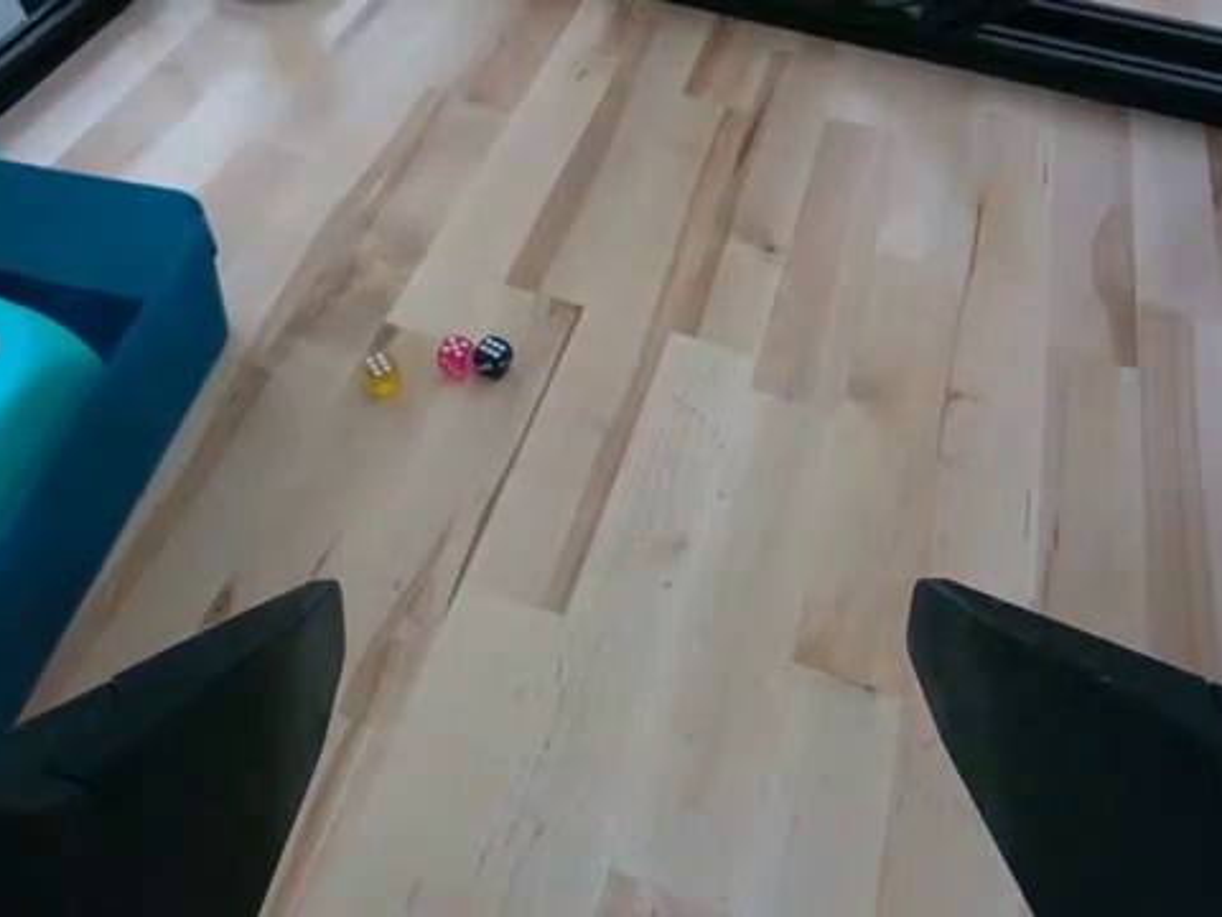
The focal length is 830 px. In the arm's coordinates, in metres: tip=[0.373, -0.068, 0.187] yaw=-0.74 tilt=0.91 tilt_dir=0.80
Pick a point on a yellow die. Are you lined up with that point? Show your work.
Yellow die: pixel (378, 365)
Spot straight below the gripper: (562, 835)
Error right in the picture ≈ -0.085 m
Error up in the picture ≈ 0.196 m
Picture right, in the arm's axes = (cos(yaw), sin(yaw)) = (cos(-0.74), sin(-0.74)) = (0.738, -0.674)
Picture up, in the arm's axes = (-sin(yaw), cos(yaw)) = (0.674, 0.738)
Move = error right × picture right + error up × picture up = -0.085 × (0.738, -0.674) + 0.196 × (0.674, 0.738) = (0.069, 0.202) m
Target = tip + move = (0.373, -0.068) + (0.069, 0.202) = (0.442, 0.134) m
Distance to move = √(0.069² + 0.202²) = 0.213 m
Lined up (within 0.02 m)? 0.213 ≥ 0.02, so no
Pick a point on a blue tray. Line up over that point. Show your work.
Blue tray: pixel (95, 250)
Spot straight below the gripper: (562, 835)
Error right in the picture ≈ -0.215 m
Error up in the picture ≈ 0.240 m
Picture right, in the arm's axes = (cos(yaw), sin(yaw)) = (cos(-0.74), sin(-0.74)) = (0.738, -0.674)
Picture up, in the arm's axes = (-sin(yaw), cos(yaw)) = (0.674, 0.738)
Move = error right × picture right + error up × picture up = -0.215 × (0.738, -0.674) + 0.240 × (0.674, 0.738) = (0.003, 0.322) m
Target = tip + move = (0.373, -0.068) + (0.003, 0.322) = (0.376, 0.254) m
Distance to move = √(0.003² + 0.322²) = 0.322 m
Lined up to begin with (within 0.02 m)? 0.322 ≥ 0.02, so no
